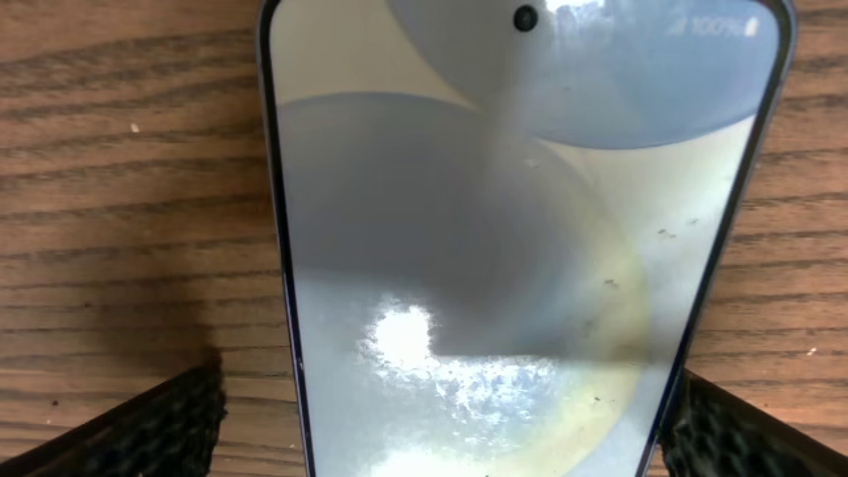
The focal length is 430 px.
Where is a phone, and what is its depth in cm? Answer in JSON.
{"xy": [513, 139], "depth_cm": 7.1}
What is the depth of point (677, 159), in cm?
7.2
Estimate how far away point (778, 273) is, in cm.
8.4
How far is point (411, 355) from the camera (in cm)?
9.0
